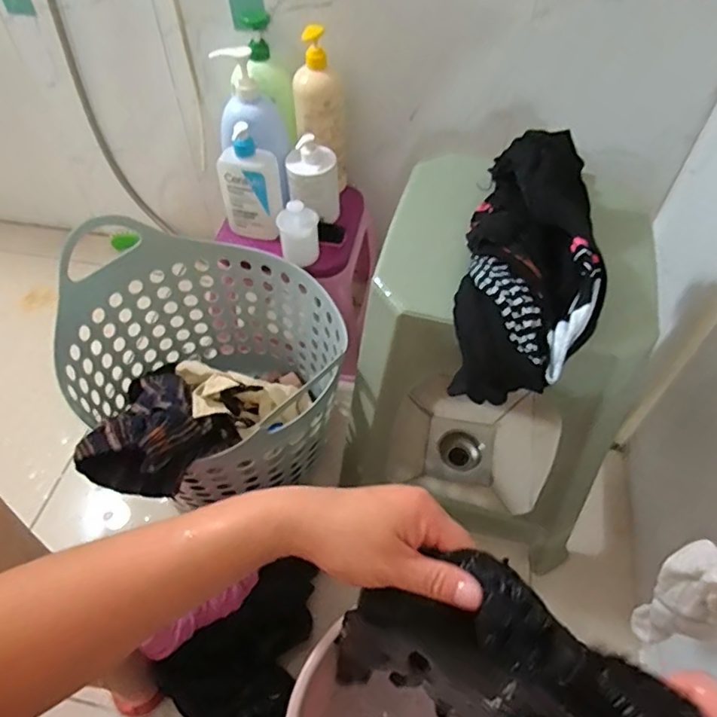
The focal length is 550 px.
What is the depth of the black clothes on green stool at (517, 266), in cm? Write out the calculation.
Edge pixels: (526, 131), (501, 404)
Actual size across the view ~ 27.3 cm
Size in pixels = sqrt((526 - 501)**2 + (404 - 131)**2) = 274 px
Distance = focal length * actual size / size in pixels = 550 * 27.3 / 274 = 54.8 cm
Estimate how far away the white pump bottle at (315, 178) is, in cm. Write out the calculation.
Edge pixels: (313, 134), (320, 220)
Actual size across the view ~ 14.4 cm
Size in pixels = sqrt((320 - 313)**2 + (220 - 134)**2) = 86 px
Distance = focal length * actual size / size in pixels = 550 * 14.4 / 86 = 92.1 cm
